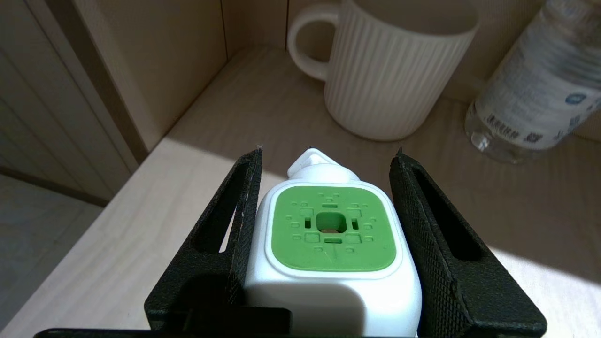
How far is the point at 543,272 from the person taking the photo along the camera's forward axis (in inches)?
7.70

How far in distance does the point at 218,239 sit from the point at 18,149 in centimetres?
108.2

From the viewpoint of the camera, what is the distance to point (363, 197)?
10.2 cm

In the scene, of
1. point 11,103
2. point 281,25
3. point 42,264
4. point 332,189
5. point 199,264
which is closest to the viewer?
point 199,264

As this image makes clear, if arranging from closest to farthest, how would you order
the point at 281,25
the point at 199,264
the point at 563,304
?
1. the point at 199,264
2. the point at 563,304
3. the point at 281,25

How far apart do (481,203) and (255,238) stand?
7.72 inches

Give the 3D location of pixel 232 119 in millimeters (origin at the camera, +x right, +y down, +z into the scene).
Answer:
(-55, -43, 244)

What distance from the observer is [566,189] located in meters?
0.24

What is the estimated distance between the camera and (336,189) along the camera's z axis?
4.10 inches

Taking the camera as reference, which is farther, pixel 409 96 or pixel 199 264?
pixel 409 96

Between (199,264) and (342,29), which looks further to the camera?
(342,29)

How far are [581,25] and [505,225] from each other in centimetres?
12.9

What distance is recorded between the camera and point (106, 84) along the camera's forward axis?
0.575ft

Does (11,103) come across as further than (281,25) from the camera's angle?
Yes

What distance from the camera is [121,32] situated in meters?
0.16

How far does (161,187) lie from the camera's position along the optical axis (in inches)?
7.91

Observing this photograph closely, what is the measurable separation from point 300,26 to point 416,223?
0.18m

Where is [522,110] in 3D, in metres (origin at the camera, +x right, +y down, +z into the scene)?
(0.153, -0.043, 0.208)

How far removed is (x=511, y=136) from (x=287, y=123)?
0.17 meters

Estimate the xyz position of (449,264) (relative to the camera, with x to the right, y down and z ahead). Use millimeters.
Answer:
(38, 23, 77)

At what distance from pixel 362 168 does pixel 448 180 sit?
2.62 inches

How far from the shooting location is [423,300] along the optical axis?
3.37 inches

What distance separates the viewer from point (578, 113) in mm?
197
